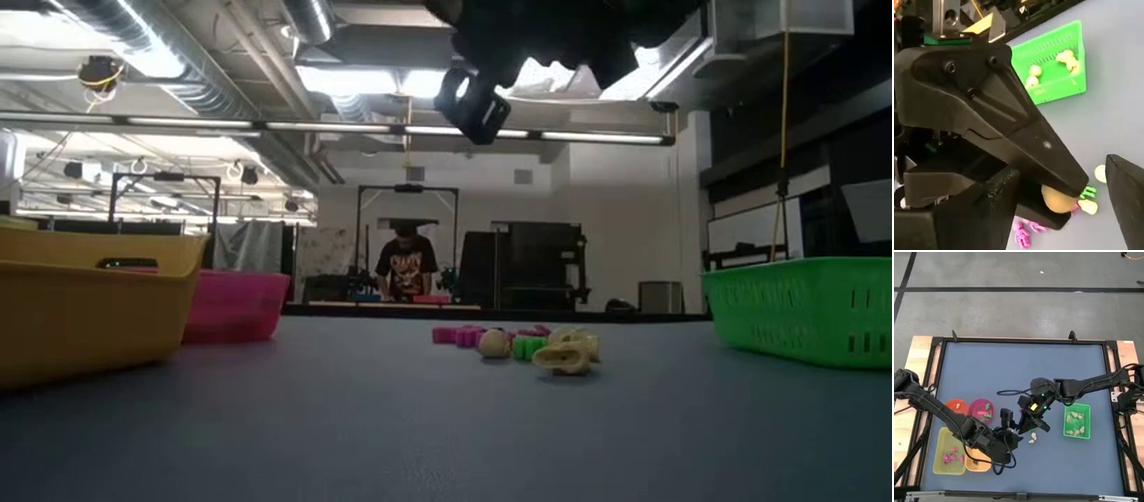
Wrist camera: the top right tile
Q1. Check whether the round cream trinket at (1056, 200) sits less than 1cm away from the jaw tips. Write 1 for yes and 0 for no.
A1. 0

